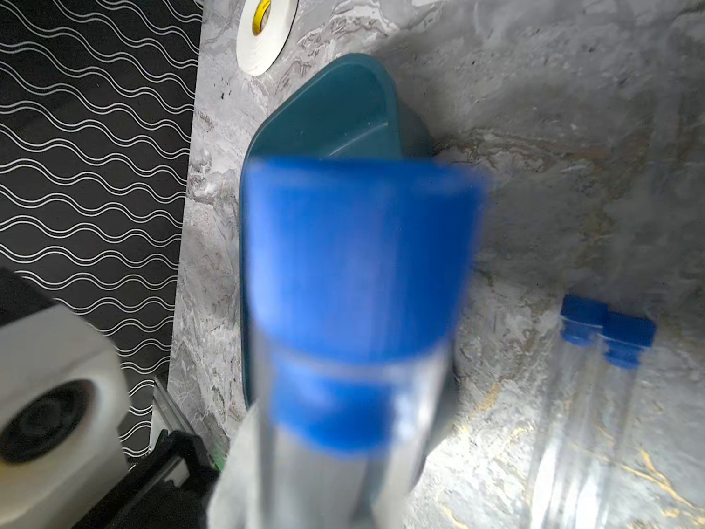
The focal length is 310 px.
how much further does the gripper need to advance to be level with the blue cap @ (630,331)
about 1.8 inches
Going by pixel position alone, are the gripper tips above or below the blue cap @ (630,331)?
below
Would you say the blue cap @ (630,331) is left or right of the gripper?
right
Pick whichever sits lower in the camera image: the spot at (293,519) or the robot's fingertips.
the spot at (293,519)
